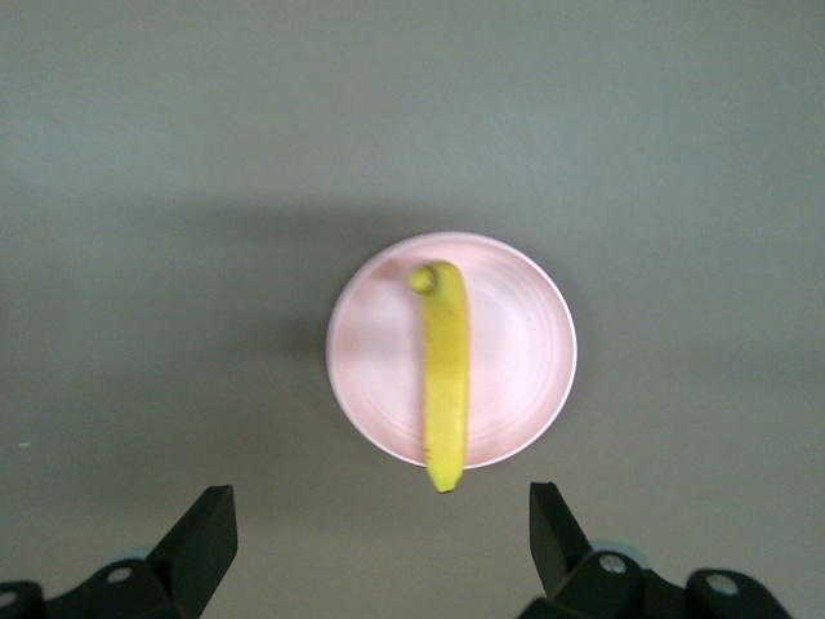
(1) 20 millimeters of clearance, enough for the banana?
Solution: No.
(2) Compute the norm of the vector from the banana at (445,375) to the plate at (522,347). (Unit: millimetres) Leave out the unit.
Solution: 74
